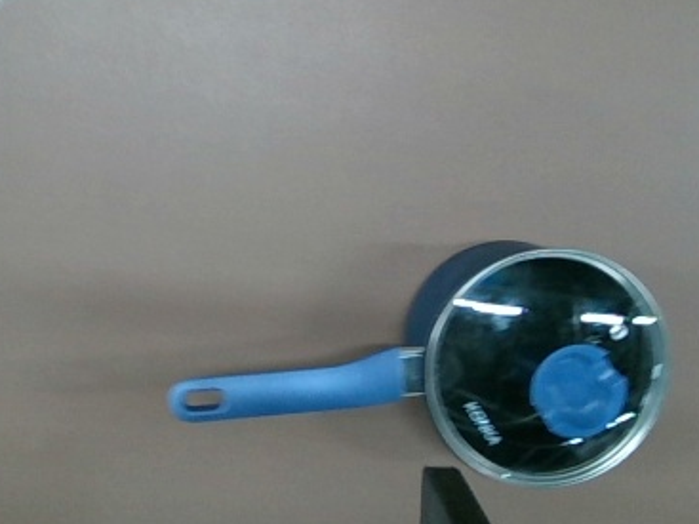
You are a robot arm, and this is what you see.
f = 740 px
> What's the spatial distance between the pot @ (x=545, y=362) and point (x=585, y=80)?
240 millimeters or so.
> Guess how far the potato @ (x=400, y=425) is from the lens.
I don't see the potato anywhere in the frame.
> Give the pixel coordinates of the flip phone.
No flip phone in view, so I can't say.
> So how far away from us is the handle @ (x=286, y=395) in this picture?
I'd say 498 millimeters.
